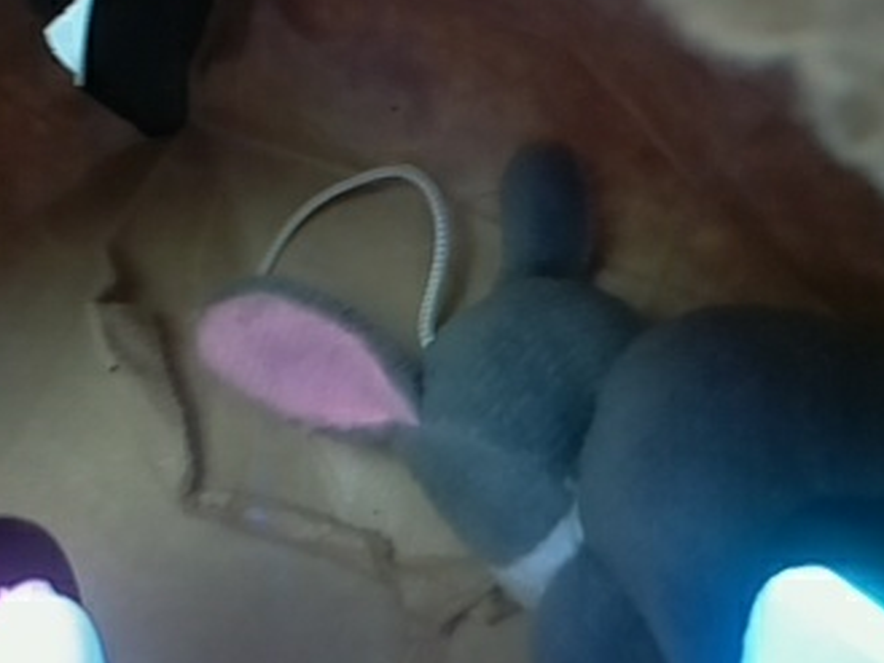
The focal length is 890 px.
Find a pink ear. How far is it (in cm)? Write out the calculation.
Location: (280, 350)
Edge pixels: (204, 312), (418, 419)
Span in the image = √((418 − 204)² + (419 − 312)²) = 239 px
Actual span ≈ 2.7 cm
Depth = focal length × actual span / span in the image = 890 × 2.7 / 239 = 10.1 cm
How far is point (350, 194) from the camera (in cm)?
13.0
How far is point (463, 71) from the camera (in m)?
0.123
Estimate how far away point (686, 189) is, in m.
0.125
